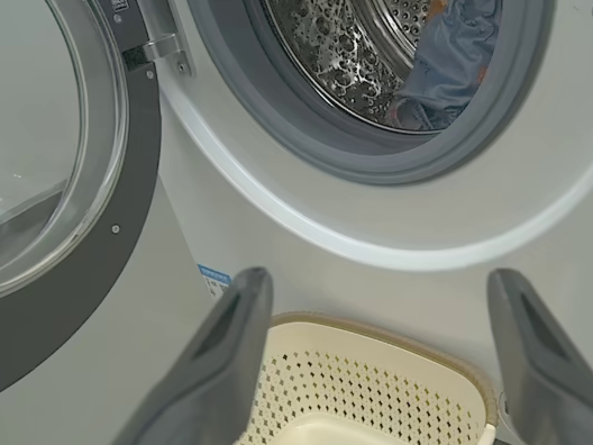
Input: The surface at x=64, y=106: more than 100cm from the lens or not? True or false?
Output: False
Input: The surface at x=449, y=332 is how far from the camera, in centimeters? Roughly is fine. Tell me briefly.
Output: The camera is 47cm from the surface at x=449, y=332.
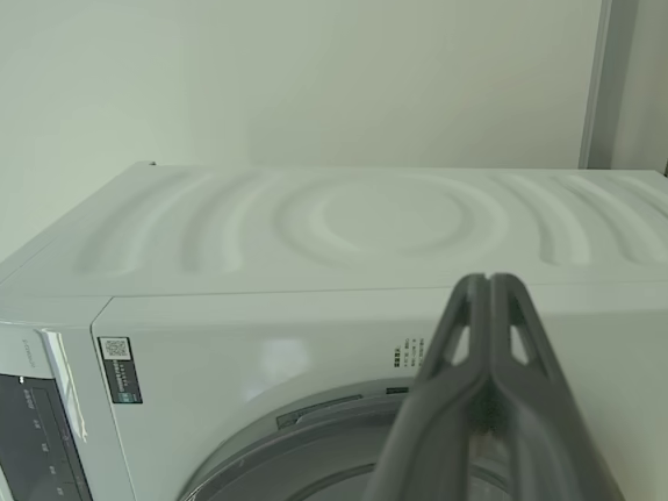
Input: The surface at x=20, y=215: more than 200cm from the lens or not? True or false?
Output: False
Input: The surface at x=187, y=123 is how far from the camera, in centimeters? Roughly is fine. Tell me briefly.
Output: The camera is 104cm from the surface at x=187, y=123.
